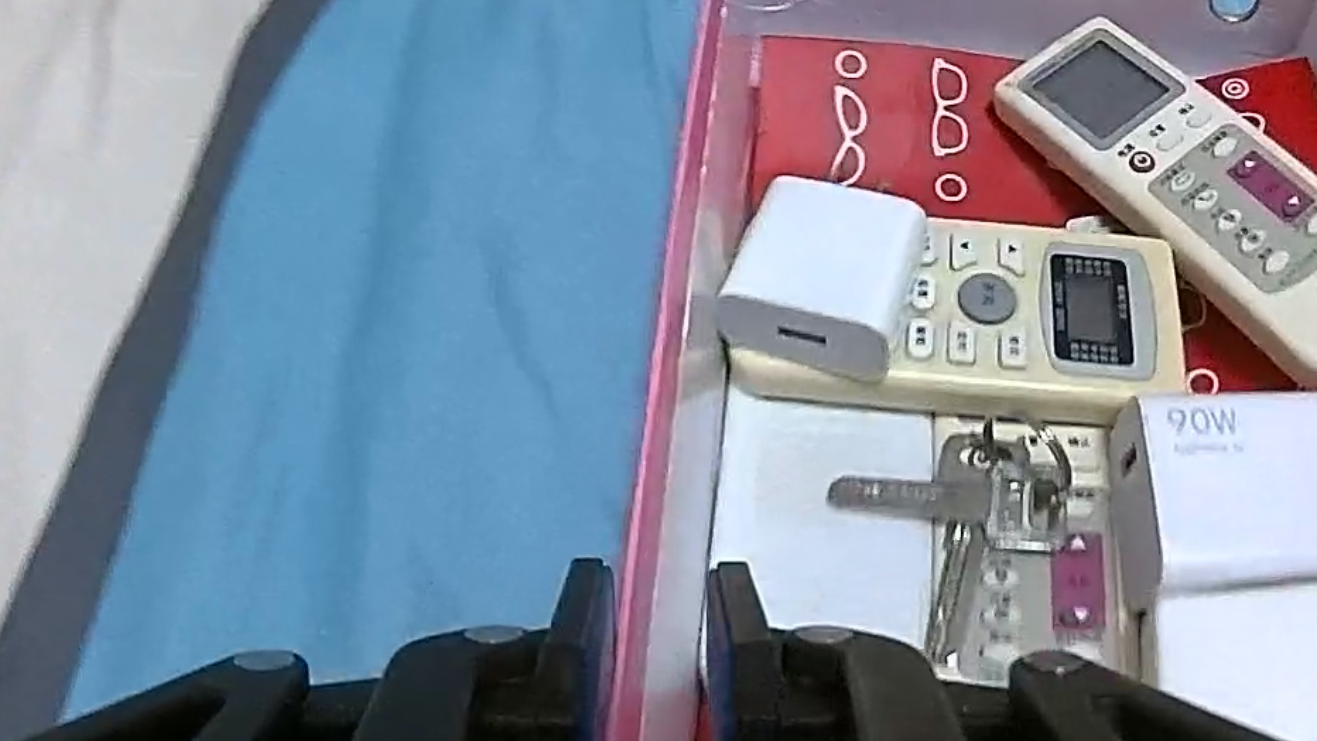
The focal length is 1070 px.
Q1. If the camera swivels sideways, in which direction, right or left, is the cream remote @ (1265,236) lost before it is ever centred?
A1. Left

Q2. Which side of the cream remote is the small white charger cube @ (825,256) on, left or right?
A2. Left

